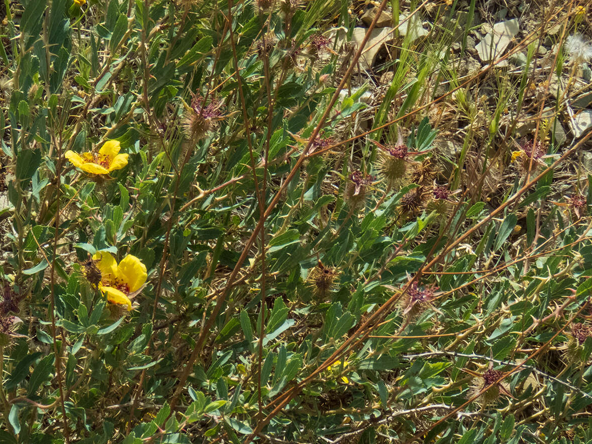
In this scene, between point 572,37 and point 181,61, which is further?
point 572,37

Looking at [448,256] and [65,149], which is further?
[448,256]

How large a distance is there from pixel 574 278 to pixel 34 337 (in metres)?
1.79

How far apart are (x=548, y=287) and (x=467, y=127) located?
123cm

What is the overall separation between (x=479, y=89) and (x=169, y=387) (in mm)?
2341

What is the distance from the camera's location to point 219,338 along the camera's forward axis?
2.69 meters

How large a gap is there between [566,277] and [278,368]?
1.05 m

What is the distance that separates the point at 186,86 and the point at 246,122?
65cm

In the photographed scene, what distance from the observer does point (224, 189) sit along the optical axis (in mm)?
2656

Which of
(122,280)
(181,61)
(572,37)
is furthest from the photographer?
(572,37)

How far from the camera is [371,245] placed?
2.65 m

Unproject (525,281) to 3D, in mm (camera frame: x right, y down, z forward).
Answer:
(796, 209, 3005)

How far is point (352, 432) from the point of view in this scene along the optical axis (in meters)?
2.77

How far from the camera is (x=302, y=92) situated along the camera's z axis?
115 inches

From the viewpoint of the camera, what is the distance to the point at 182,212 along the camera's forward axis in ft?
8.53

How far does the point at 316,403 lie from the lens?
2.85m

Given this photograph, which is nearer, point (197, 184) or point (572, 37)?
point (197, 184)

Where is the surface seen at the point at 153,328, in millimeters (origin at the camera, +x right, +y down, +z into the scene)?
(-431, 323, 2537)

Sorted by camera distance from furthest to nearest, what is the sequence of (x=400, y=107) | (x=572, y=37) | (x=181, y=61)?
(x=572, y=37)
(x=400, y=107)
(x=181, y=61)

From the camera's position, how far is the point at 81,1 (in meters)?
2.81

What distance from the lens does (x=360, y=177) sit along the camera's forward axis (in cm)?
253

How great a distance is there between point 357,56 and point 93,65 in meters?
0.82

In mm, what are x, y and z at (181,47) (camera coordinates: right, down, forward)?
(-353, -537, 2605)
